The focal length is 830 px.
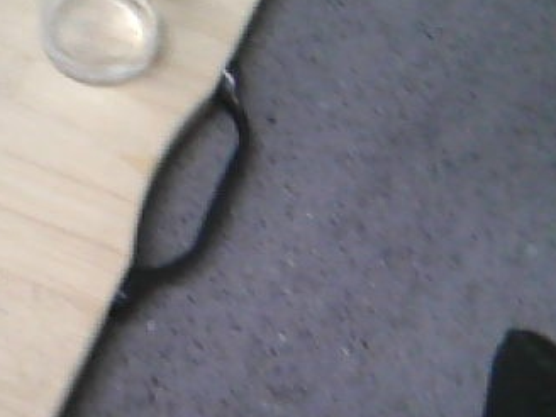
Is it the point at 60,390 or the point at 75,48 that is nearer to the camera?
the point at 60,390

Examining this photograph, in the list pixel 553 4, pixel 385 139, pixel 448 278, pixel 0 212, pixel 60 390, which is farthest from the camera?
pixel 553 4

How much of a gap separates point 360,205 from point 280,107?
0.052 metres

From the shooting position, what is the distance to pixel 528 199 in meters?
0.340

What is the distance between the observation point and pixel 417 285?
313 mm

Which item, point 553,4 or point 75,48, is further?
point 553,4

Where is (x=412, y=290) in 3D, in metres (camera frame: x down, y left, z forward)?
(0.030, -0.049, 0.312)

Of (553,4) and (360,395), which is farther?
(553,4)

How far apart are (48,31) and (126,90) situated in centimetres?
3.5

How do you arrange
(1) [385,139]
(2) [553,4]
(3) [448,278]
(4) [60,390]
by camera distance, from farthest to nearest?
(2) [553,4], (1) [385,139], (3) [448,278], (4) [60,390]

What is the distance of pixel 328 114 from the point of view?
338 millimetres

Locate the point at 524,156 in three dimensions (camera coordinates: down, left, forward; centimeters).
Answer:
(-2.1, -10.1, 34.9)

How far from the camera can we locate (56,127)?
291 millimetres

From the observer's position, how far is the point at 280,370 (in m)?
0.288

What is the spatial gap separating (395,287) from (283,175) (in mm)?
59

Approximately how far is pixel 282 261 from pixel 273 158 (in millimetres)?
43

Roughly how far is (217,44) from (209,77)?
1.6 cm

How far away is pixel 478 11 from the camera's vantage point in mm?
379

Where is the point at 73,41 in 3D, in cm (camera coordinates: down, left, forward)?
(-6.1, 7.4, 29.5)

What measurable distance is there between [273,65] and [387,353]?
125 millimetres

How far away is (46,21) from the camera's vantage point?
0.960 ft

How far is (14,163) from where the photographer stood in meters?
0.281

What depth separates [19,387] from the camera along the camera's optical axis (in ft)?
0.819
